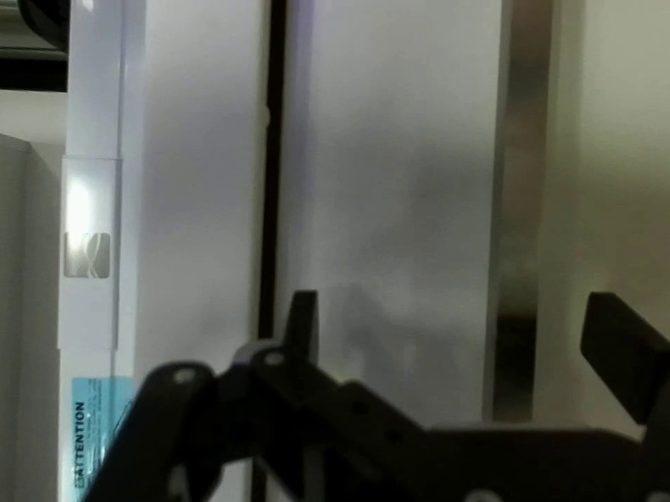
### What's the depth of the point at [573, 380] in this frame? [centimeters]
16.3

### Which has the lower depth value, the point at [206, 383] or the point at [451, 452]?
point at [451, 452]

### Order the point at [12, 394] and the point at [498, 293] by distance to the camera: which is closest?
point at [498, 293]

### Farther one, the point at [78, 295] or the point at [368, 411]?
point at [78, 295]

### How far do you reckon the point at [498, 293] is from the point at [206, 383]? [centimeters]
9.0

